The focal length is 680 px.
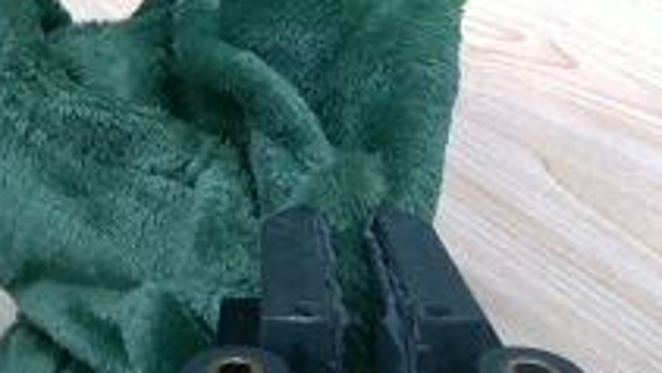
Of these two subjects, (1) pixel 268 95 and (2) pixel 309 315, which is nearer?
(2) pixel 309 315

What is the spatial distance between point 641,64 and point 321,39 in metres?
0.19

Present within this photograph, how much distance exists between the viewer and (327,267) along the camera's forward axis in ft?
0.29

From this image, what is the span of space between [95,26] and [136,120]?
39 mm

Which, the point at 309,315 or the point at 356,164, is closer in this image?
the point at 309,315

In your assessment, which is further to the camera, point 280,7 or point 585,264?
point 585,264

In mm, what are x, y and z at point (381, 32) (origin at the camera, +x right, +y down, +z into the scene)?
(9, -28, 128)

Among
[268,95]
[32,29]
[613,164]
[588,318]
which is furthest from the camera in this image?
[613,164]

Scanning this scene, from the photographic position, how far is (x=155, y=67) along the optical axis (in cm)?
15.6

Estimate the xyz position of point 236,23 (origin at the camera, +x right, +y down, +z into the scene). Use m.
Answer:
(-0.020, -0.035, 0.146)

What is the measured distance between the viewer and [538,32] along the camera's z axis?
29.6 cm

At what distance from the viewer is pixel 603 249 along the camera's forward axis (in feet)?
0.75

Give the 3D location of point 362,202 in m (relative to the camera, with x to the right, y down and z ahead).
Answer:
(0.005, 0.003, 0.107)

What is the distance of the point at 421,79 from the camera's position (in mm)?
120

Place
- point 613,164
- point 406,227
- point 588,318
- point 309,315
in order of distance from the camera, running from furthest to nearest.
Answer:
1. point 613,164
2. point 588,318
3. point 406,227
4. point 309,315

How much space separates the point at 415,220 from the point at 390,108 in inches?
1.11

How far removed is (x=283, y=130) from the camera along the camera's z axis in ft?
0.39

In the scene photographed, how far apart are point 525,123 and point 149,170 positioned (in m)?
0.17

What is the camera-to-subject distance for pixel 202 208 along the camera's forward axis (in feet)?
0.40

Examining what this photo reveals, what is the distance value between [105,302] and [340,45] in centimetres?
7.3

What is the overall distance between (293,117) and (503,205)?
0.463ft

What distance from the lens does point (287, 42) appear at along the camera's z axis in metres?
0.14

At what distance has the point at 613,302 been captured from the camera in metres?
0.22
